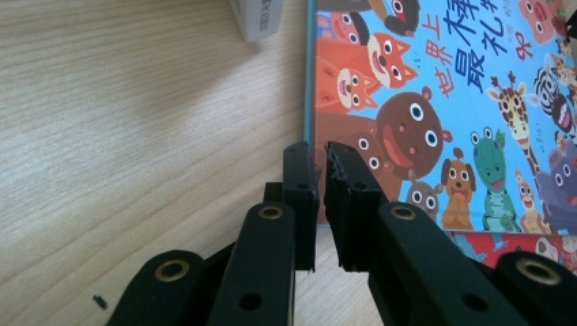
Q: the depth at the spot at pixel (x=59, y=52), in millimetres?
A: 105 mm or so.
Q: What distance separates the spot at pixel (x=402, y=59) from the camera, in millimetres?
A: Maybe 153 mm.
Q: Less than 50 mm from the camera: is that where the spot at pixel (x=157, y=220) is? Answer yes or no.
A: No.
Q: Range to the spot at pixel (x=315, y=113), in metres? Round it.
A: Somewhere near 0.12 m.
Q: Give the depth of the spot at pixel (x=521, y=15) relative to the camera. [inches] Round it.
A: The depth is 9 in.
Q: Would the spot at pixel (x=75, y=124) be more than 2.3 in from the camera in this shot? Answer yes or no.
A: Yes.
